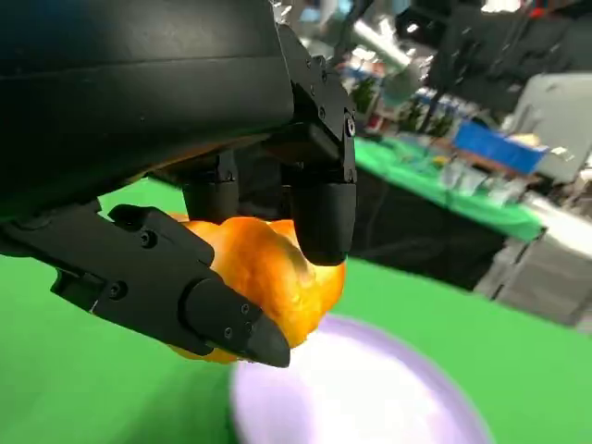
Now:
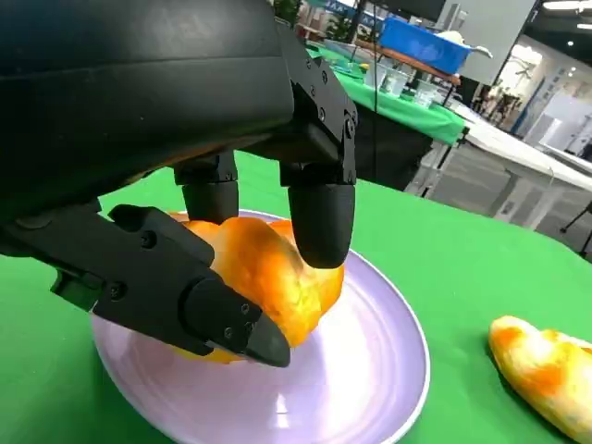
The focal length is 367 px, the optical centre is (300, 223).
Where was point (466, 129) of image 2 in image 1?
[544, 228]
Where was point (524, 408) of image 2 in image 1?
out of view
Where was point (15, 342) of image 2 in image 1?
[175, 415]
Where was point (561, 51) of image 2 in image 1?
out of view
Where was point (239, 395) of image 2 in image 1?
out of view
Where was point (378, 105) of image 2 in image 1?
[451, 203]
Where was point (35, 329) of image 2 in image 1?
[186, 406]
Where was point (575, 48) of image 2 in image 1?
out of view
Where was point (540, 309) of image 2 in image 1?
out of view
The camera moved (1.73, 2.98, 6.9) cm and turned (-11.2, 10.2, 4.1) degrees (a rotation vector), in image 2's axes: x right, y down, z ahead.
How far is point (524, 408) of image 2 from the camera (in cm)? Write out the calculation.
Same point in image 1: out of view, so can't triangulate
Depth ≈ 23.8 cm
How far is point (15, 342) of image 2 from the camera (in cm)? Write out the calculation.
Same point in image 1: (175, 415)
Lens distortion: too large to triangulate
Depth ≈ 16.7 cm
